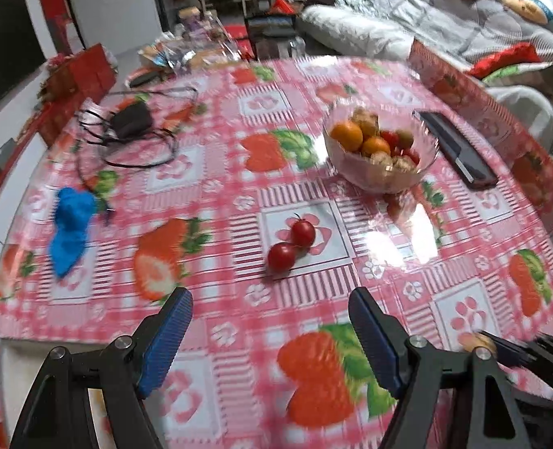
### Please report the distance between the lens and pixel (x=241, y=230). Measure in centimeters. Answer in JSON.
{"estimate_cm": 22.3}

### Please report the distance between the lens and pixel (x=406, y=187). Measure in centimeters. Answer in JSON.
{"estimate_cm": 22.5}

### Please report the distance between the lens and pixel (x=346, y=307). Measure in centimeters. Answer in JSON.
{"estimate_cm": 17.8}

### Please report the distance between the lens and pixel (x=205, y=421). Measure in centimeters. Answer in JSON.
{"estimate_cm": 13.2}

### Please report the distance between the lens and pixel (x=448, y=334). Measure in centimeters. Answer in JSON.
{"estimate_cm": 15.5}

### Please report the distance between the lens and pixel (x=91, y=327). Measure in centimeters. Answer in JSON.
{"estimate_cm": 17.1}

